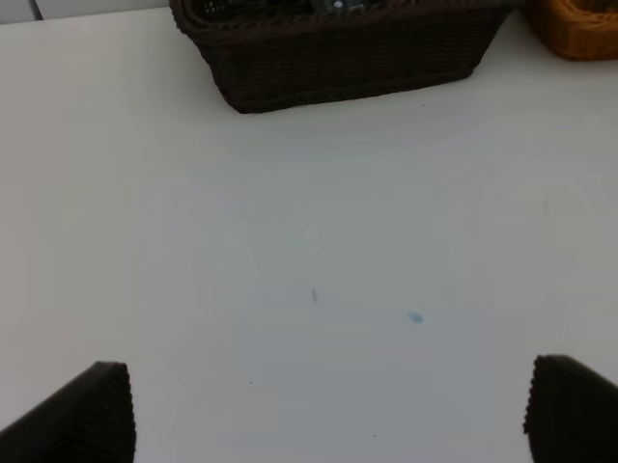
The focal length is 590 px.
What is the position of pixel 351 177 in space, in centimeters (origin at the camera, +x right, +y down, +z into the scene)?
(3.3, -3.8, 44.3)

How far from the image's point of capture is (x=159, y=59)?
1.754ft

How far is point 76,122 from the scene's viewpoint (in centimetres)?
48.1

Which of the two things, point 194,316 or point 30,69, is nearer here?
point 194,316

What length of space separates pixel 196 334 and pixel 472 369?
16.4 cm

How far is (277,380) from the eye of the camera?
0.34 meters

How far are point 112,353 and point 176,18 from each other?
0.756 feet

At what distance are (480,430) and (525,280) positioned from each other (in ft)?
0.36

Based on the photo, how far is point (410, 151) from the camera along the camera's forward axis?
0.46 meters

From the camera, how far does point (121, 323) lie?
361mm

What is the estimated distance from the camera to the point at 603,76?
1.685 feet

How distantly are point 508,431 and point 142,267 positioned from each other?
24.2 centimetres

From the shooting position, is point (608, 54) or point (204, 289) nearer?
point (204, 289)

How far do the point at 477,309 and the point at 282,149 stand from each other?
194 millimetres

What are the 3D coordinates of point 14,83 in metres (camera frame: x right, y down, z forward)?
(-0.252, -0.124, 0.511)

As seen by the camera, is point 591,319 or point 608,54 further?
point 608,54

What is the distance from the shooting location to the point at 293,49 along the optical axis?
42.8 cm

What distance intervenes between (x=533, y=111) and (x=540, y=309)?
0.639 ft

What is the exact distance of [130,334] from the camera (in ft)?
1.17

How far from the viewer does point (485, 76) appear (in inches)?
20.37

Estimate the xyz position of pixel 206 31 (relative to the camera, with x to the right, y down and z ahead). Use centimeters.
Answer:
(-6.8, -13.2, 39.8)
